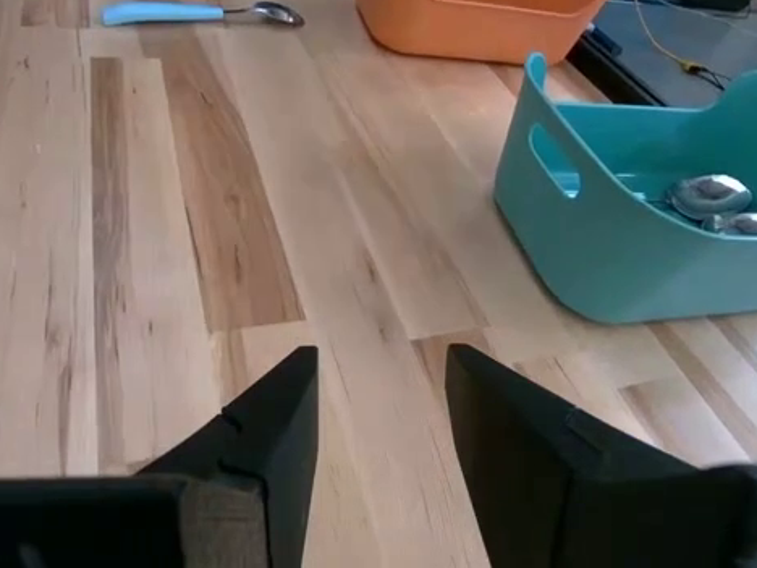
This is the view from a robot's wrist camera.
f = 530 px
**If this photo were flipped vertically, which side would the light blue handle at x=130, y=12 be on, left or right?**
left

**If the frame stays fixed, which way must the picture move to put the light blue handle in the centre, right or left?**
right

